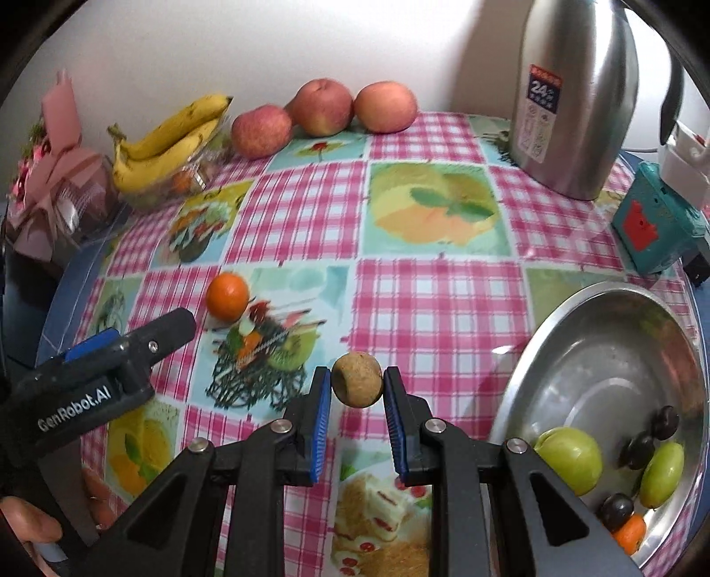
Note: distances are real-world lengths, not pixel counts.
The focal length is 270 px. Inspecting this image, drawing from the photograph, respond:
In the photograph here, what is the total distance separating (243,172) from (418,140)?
21.8 centimetres

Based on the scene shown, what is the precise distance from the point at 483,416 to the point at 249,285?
19.6cm

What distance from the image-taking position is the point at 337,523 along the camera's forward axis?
0.412 ft

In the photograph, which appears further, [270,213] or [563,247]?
[270,213]

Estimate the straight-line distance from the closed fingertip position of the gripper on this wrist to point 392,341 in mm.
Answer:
49

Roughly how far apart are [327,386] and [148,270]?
280mm

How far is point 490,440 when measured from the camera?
0.106m

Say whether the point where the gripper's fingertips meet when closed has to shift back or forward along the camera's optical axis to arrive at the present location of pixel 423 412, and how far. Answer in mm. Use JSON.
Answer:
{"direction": "back", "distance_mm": 37}

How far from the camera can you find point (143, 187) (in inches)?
10.31

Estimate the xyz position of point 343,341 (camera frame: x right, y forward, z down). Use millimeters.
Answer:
(-7, 176, 24)

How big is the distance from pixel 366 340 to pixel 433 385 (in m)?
0.051

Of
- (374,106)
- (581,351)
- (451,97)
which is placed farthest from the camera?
(451,97)

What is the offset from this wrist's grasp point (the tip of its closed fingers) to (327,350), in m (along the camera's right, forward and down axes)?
(-0.018, 0.046, -0.007)

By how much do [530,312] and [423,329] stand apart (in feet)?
0.260

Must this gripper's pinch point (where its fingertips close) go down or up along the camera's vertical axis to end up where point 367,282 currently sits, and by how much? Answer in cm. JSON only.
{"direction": "up", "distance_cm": 5.3}

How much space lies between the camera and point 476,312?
168 mm

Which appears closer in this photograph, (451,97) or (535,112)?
(535,112)

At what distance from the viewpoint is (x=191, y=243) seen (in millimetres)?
249

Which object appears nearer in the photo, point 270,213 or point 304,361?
point 304,361

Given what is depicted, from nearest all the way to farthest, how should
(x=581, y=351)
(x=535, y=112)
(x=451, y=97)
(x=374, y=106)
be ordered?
1. (x=581, y=351)
2. (x=535, y=112)
3. (x=374, y=106)
4. (x=451, y=97)

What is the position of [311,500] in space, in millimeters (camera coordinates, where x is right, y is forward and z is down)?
(-26, 134, 120)

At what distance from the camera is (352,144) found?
27.7 centimetres

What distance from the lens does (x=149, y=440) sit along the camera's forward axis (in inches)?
6.47

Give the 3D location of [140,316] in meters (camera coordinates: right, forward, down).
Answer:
(-0.227, 0.225, 0.012)

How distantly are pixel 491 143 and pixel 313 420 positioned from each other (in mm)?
329

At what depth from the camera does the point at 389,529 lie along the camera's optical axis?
119 millimetres

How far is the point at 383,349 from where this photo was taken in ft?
0.555
